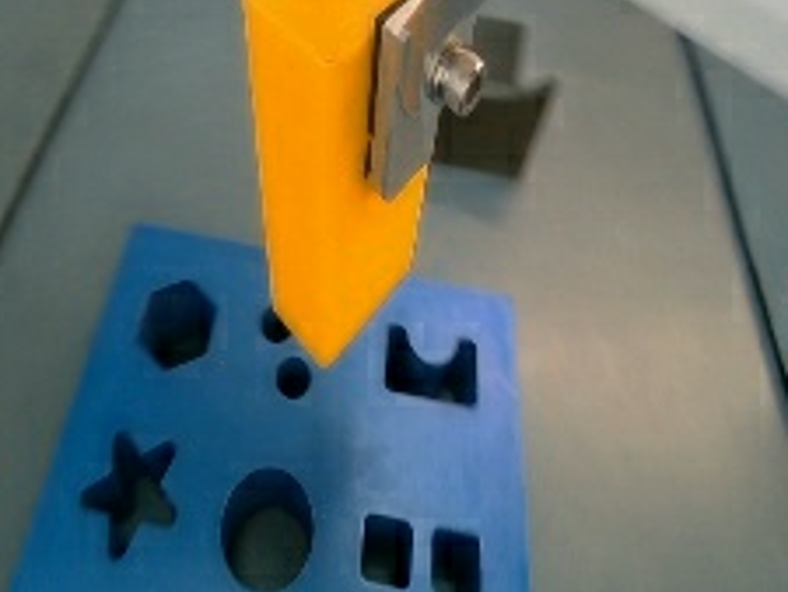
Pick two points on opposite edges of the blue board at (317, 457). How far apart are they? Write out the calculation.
True size ≈ 22.8 cm
Opposite edges: (57, 457), (520, 457)
Size in the image = 520 − 57 = 463 px
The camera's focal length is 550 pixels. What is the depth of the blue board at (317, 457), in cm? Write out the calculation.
Distance = focal length × true size ÷ size in the image = 550 × 22.8 ÷ 463 = 27.1 cm
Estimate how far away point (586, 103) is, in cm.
47.8
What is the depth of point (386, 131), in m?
0.125
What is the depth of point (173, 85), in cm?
45.5
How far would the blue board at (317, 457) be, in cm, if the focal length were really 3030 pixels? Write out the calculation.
Distance = focal length × true size ÷ size in the image = 3030 × 22.8 ÷ 463 = 149.2 cm
